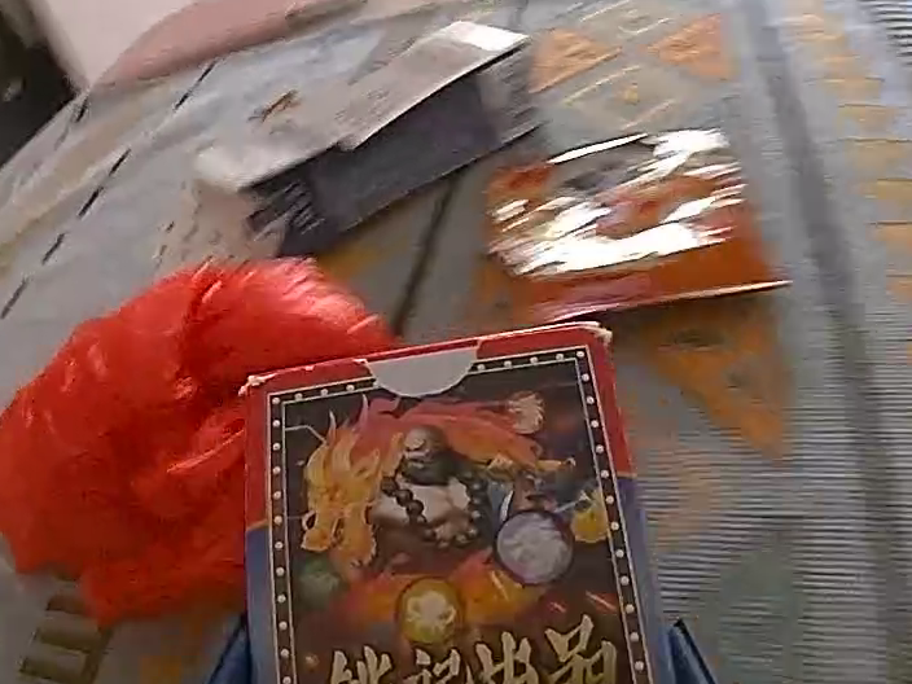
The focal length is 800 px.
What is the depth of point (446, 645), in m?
0.10
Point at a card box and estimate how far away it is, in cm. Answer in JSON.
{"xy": [457, 635], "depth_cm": 10.3}
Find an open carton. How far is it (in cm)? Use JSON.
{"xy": [369, 144], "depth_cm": 27.2}
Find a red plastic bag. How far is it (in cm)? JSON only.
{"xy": [162, 428], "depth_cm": 17.7}
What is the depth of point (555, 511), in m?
0.11
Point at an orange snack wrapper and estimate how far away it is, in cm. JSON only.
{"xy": [628, 220], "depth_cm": 23.2}
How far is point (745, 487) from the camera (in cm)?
17.3
